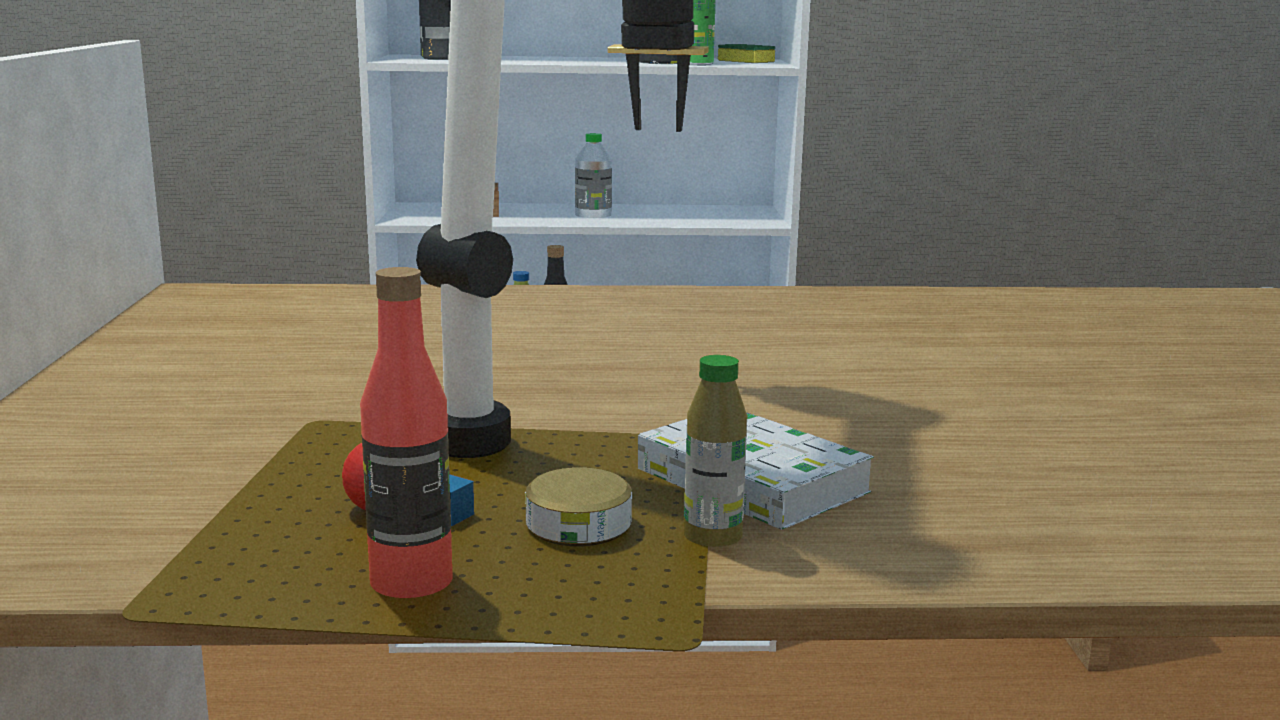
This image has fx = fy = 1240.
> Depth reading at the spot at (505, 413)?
115.5cm
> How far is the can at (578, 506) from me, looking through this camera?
95.5cm
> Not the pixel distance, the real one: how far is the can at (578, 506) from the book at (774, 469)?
18.1cm
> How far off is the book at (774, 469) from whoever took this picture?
103.6cm
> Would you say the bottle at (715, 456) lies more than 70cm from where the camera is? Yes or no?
Yes
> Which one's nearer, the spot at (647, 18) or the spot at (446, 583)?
The spot at (446, 583)
